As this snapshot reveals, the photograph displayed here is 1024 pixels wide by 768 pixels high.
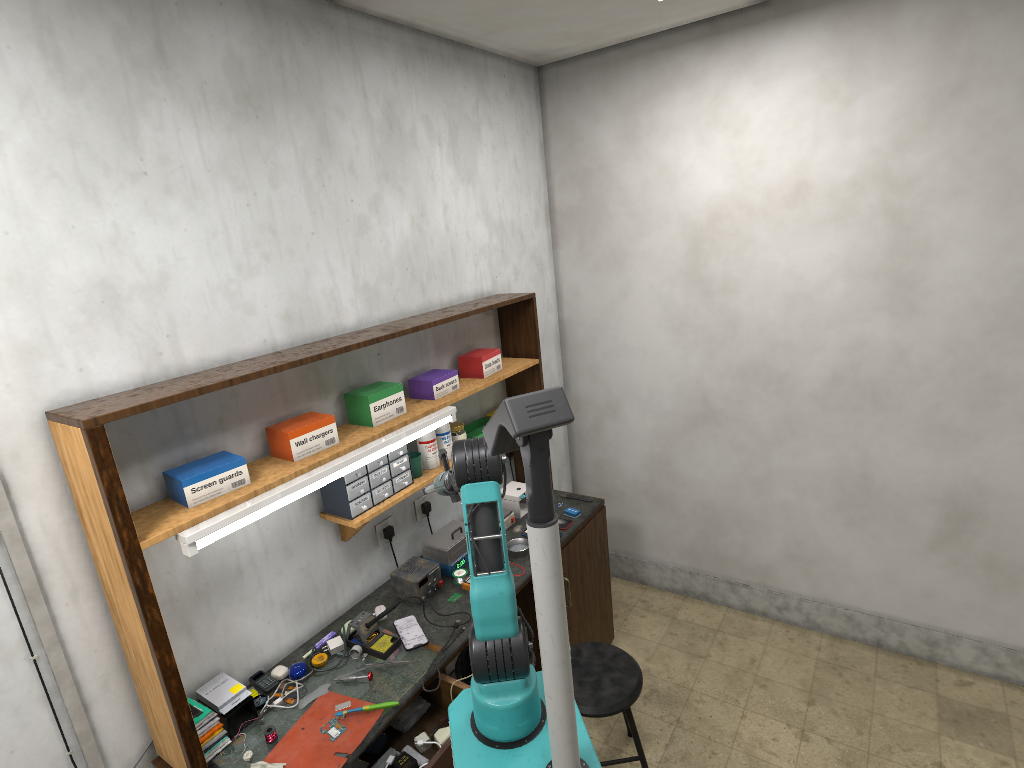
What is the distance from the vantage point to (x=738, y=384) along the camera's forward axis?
8.289ft

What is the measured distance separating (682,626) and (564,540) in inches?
39.72

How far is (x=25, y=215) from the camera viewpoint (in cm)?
115.0

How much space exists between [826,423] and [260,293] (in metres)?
2.171

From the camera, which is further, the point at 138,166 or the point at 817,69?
the point at 817,69

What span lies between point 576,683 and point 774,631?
49.70 inches

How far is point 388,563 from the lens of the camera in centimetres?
204.7

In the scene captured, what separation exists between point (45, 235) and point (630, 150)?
2.104 meters

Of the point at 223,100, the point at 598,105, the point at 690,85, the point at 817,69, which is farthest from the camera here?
the point at 598,105

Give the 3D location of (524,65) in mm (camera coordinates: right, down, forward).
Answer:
(55, -1408, 2553)

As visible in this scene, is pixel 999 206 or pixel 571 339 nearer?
pixel 999 206

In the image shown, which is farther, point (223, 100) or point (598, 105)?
point (598, 105)

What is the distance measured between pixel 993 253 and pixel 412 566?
221.5 cm

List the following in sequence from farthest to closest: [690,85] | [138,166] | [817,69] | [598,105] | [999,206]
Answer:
[598,105] → [690,85] → [817,69] → [999,206] → [138,166]

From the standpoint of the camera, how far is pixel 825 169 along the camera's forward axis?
2.135m

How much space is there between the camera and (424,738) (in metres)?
1.534

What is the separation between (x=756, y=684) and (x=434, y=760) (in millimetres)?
1591

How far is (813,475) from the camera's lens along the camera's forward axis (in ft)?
8.058

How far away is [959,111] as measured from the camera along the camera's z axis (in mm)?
1888

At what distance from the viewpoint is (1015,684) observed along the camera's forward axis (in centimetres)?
224.2

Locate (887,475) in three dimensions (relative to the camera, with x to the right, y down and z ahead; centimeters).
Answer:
(149.5, 36.4, 229.9)

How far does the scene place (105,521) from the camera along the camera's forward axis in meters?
1.169

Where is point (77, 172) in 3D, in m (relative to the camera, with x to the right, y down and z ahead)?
(-0.916, -0.446, 1.217)
